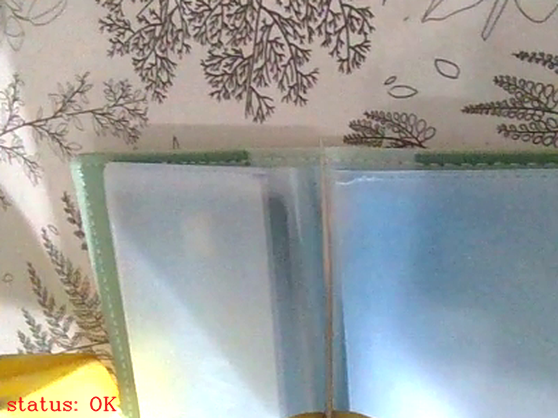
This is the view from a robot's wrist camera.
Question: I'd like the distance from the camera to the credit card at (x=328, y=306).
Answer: The distance between the lens and the credit card at (x=328, y=306) is 11.6 cm.

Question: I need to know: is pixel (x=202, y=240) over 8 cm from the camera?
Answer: Yes.

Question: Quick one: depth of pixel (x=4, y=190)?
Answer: The camera is separated from pixel (x=4, y=190) by 19.8 cm.

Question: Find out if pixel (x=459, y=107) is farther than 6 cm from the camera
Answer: Yes.

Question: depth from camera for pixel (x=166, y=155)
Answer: Along the camera's viewing axis, pixel (x=166, y=155) is 15.2 cm out.

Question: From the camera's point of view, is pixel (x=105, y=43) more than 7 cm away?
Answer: Yes.

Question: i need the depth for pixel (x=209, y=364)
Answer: The camera is separated from pixel (x=209, y=364) by 14.2 cm.

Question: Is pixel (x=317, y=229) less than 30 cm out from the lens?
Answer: Yes.

